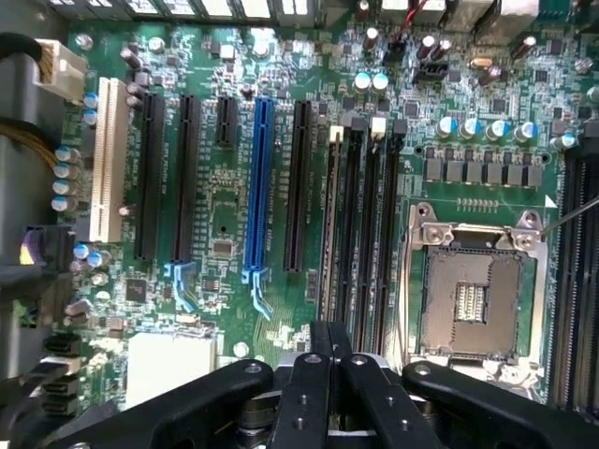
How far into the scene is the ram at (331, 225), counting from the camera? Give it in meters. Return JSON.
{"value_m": 0.198}
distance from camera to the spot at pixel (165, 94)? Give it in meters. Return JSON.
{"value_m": 0.204}
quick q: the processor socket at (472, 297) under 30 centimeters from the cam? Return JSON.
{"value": true}
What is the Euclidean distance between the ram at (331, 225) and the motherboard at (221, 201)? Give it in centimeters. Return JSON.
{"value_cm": 6.2}
